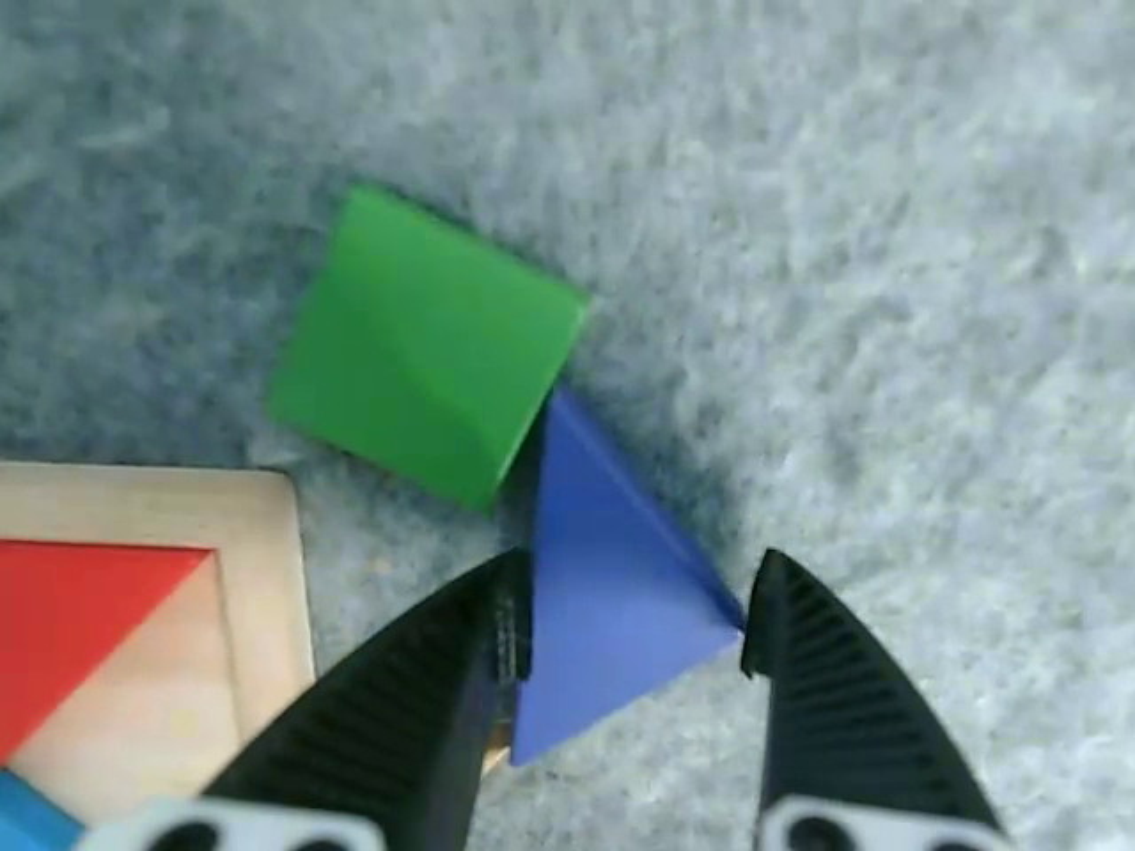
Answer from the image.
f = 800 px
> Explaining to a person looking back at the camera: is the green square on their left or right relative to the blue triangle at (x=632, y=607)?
right
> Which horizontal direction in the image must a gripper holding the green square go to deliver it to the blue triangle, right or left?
right
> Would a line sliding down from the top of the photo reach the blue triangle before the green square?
no
